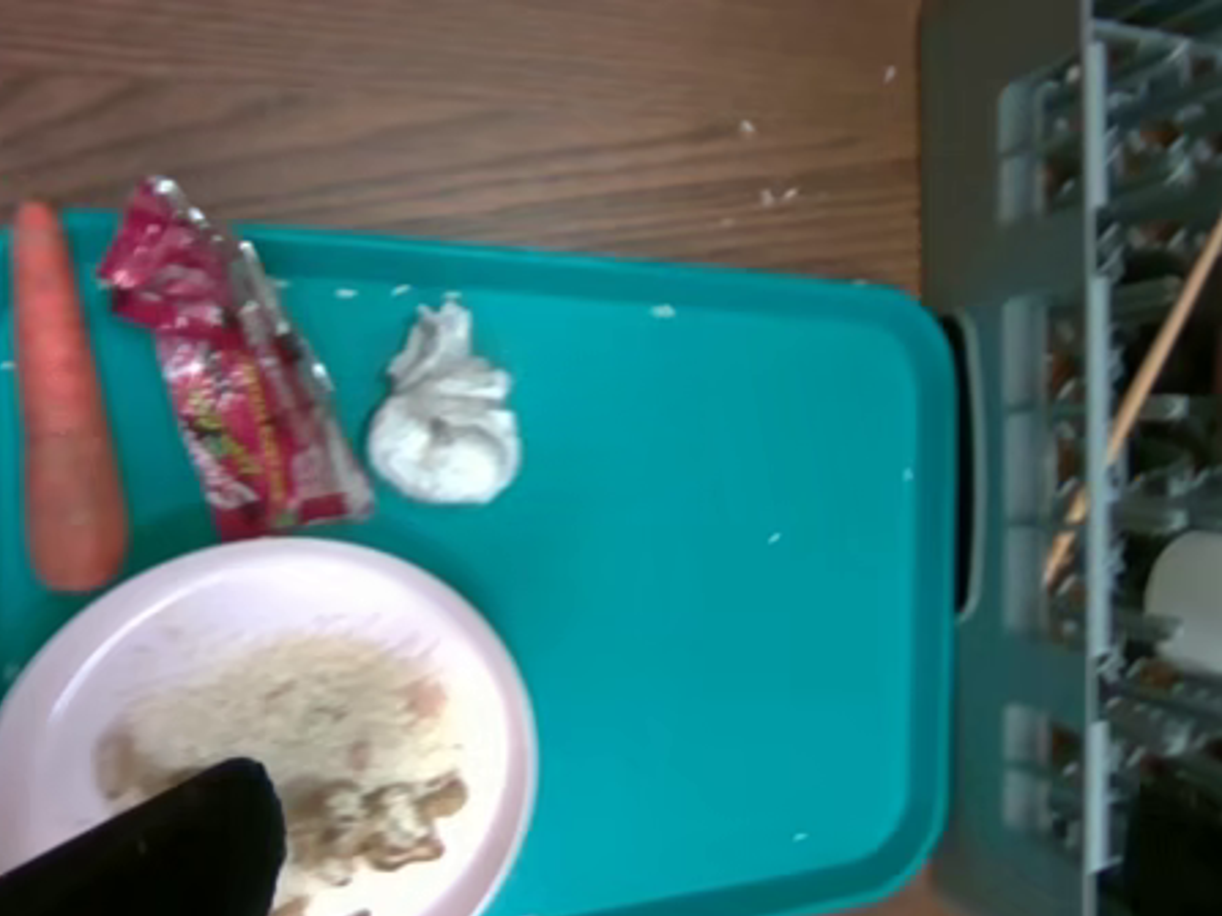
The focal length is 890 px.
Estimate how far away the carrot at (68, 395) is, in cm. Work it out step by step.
Real span ≈ 12.1 cm
Edge pixels: (58, 223), (80, 589)
Span in the image = √((80 − 58)² + (589 − 223)²) = 367 px
Distance from the camera = focal length × real span ÷ span in the image = 890 × 12.1 ÷ 367 = 29.3 cm
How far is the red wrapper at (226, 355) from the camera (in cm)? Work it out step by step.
Real span ≈ 12.2 cm
Edge pixels: (145, 185), (306, 523)
Span in the image = √((306 − 145)² + (523 − 185)²) = 374 px
Distance from the camera = focal length × real span ÷ span in the image = 890 × 12.2 ÷ 374 = 29.0 cm
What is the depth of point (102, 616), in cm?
30.2
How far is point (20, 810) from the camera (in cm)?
30.0
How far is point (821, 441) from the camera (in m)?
0.433
